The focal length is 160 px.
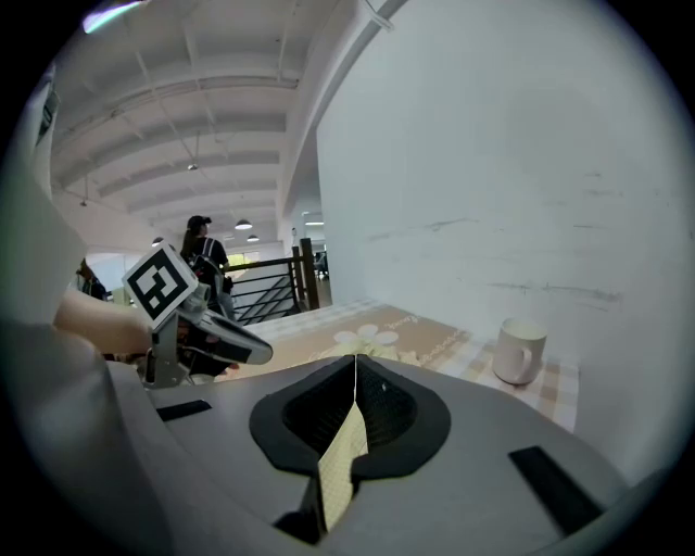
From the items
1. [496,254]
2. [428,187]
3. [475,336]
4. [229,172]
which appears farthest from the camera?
[229,172]

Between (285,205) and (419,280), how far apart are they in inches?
138.78

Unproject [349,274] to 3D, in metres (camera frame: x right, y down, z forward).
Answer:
(-0.024, -0.013, 0.974)

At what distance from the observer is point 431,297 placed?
47.0 cm

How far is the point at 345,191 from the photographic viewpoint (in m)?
0.856

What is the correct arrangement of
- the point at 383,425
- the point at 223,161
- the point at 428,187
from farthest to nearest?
the point at 223,161, the point at 428,187, the point at 383,425

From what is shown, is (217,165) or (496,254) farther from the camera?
(217,165)

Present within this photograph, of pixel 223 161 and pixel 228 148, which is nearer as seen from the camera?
pixel 228 148

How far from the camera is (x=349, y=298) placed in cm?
102.6

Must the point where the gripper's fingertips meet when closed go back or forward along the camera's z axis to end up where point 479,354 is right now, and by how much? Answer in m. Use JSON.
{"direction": "forward", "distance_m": 0.168}

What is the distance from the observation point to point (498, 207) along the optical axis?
264 mm

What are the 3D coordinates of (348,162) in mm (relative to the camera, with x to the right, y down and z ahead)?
(-28, -616, 781)

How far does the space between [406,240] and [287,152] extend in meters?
3.116

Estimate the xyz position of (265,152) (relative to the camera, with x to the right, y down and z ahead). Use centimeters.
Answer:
(-207.2, -293.2, 306.1)

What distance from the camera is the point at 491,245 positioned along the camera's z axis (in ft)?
0.973

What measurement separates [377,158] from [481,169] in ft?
1.414

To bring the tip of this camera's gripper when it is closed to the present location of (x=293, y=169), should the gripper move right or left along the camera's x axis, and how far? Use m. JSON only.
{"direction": "left", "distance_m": 0.799}

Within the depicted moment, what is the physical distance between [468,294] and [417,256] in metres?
0.195

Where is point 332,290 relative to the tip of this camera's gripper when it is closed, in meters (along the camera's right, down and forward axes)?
(-0.155, 0.060, 1.192)

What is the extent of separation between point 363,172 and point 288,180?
2352 millimetres

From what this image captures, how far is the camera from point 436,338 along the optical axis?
1.222 ft

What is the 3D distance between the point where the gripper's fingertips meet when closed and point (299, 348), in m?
0.360

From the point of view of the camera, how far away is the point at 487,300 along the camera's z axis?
31.9 centimetres

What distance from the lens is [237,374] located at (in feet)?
0.961

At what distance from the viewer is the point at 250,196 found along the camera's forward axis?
455.5 cm

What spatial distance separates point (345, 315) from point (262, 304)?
9.923ft

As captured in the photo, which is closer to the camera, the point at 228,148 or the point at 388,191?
the point at 388,191
